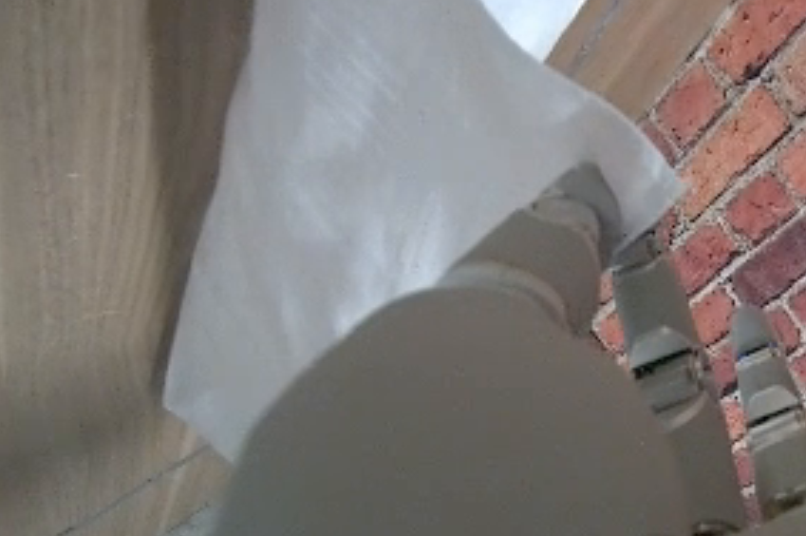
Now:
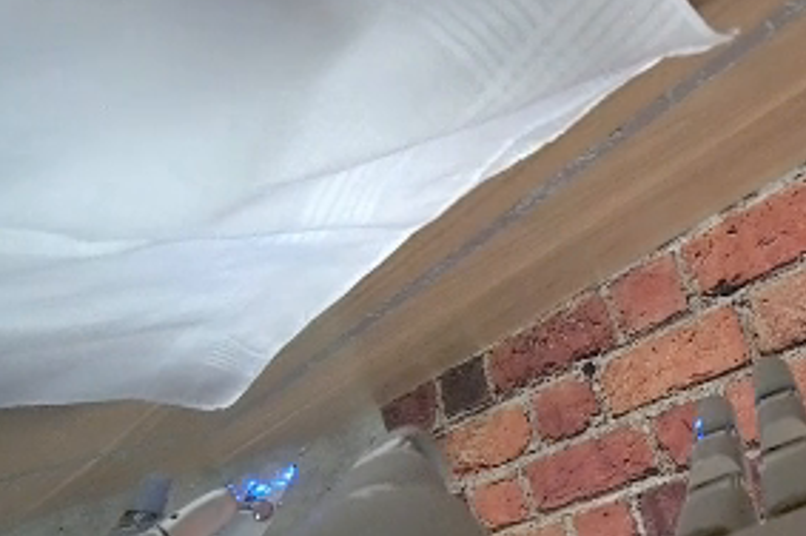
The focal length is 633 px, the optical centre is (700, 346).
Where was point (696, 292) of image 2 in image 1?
[729, 85]
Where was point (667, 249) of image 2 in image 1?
[695, 57]
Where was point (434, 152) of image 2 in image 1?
[537, 11]
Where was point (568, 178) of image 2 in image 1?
[615, 7]
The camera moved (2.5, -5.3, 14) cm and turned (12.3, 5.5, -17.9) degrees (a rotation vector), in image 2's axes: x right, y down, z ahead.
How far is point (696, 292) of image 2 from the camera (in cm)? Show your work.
Same point in image 1: (729, 85)
Lens distortion: small, but non-square pixels can throw off triangulation
Depth by eye ≈ 62.7 cm
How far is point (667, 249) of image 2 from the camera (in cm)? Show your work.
Same point in image 1: (695, 57)
Lens distortion: small, but non-square pixels can throw off triangulation
Depth by eye ≈ 63.6 cm
